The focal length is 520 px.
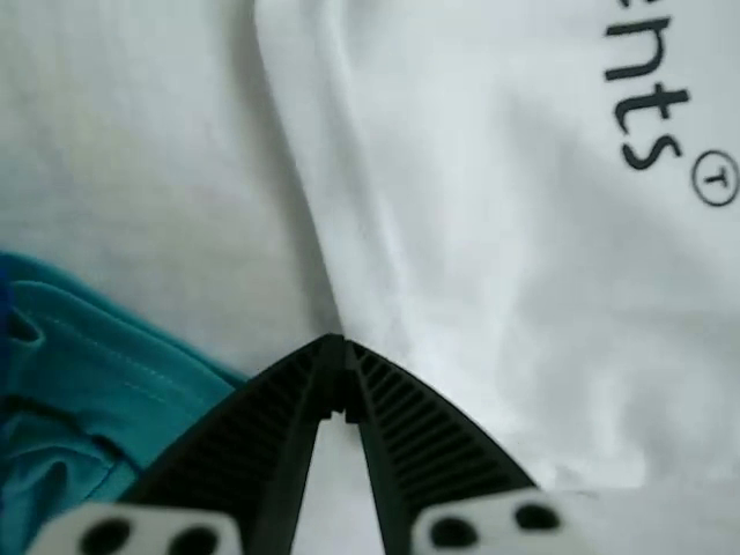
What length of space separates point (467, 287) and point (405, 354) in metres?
0.023

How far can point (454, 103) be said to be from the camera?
12.1 cm

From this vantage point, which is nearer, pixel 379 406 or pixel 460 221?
pixel 379 406

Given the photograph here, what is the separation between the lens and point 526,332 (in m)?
0.131

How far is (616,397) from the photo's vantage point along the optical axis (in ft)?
0.437

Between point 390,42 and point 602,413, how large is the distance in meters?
0.104

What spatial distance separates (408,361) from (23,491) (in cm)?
10.5

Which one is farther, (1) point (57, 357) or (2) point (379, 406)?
(1) point (57, 357)

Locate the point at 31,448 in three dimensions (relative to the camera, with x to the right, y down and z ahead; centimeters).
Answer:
(-8.6, 4.3, 13.3)

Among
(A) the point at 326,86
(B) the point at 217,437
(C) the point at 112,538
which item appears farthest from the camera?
(A) the point at 326,86

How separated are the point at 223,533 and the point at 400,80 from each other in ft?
0.318

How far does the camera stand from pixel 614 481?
13.5 cm

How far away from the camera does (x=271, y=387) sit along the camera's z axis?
0.350 feet

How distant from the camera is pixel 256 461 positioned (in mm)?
89

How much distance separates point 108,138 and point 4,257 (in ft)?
0.128

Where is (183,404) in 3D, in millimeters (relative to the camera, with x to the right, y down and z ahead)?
(-49, 33, 136)

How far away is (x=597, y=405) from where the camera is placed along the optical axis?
133 mm

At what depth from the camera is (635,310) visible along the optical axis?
129 mm

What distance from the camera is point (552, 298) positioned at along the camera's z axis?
0.129 m

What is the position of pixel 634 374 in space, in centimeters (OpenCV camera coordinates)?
(6.7, 2.4, 13.2)

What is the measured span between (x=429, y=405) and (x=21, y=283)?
10.1 centimetres

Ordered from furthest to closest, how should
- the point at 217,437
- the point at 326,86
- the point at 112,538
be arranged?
the point at 326,86, the point at 217,437, the point at 112,538
